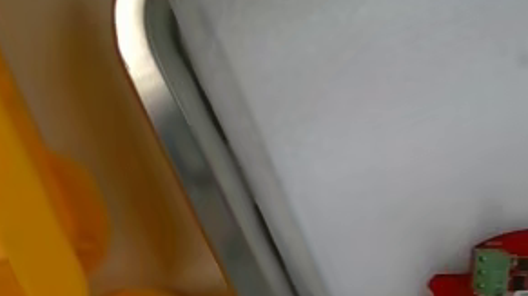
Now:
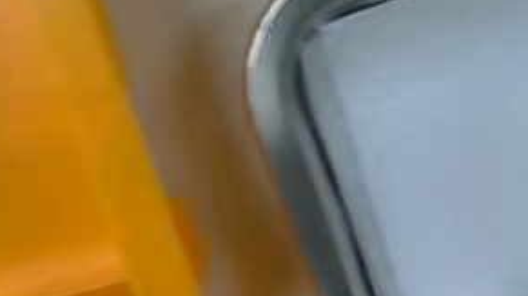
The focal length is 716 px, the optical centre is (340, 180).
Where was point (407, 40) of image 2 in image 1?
out of view
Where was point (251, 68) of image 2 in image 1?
[116, 16]
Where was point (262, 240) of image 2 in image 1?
[162, 202]
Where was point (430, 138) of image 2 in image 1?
[320, 87]
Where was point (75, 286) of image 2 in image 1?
out of view
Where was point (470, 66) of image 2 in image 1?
[352, 10]
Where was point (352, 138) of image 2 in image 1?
[241, 91]
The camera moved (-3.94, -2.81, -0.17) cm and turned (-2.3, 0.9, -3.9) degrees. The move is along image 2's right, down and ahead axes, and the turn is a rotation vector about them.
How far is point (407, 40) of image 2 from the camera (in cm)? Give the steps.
Same point in image 1: out of view, so can't triangulate
Estimated depth ≈ 23.4 cm
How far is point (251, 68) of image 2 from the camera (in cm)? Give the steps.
Same point in image 1: (116, 16)
Lens distortion: small
Corrected for the turn = (116, 16) rotated by (2.3, -0.9, 3.9) degrees = (114, -31)
Disparity in x = 114 - 251 = -137 px
Pixels from centre = 114 - 340 = -226 px
Depth = (focal length × move right - pixels from centre × move ahead) / disparity = (716 × (-3.94) - (-226) × (-0.17)) / (-137) = (-2821.04 - 38.42) / (-137) = -2859.46 / (-137) = 20.9 cm
